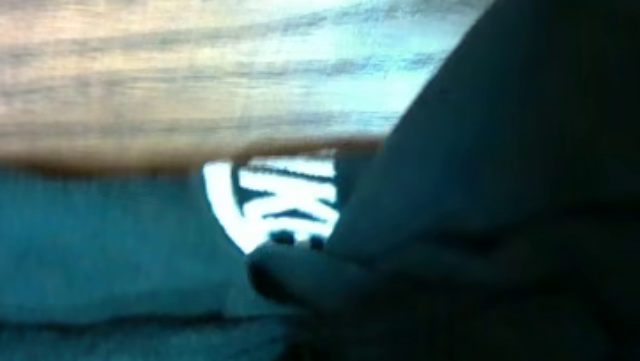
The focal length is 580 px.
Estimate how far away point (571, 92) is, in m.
0.085
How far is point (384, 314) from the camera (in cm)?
9.7
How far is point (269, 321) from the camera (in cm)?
10.3
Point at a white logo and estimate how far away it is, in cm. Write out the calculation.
Location: (280, 200)
Edge pixels: (268, 157), (274, 232)
Apparent size = √((274 − 268)² + (232 − 157)²) = 75 px
Real size ≈ 1.3 cm
Distance = focal length × real size ÷ apparent size = 580 × 1.3 ÷ 75 = 10.1 cm
